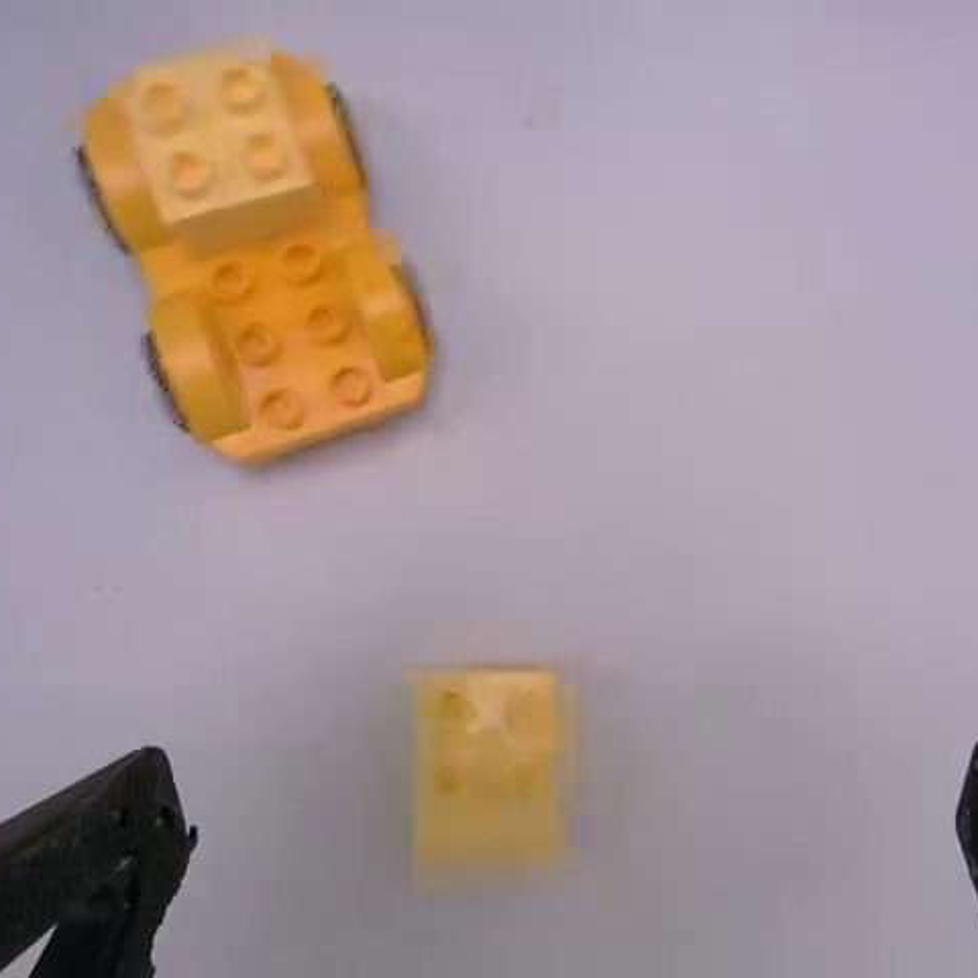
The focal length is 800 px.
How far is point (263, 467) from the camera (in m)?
0.198
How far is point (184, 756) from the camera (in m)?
0.184
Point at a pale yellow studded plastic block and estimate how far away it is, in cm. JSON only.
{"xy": [494, 728], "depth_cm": 17.9}
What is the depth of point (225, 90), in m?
0.170
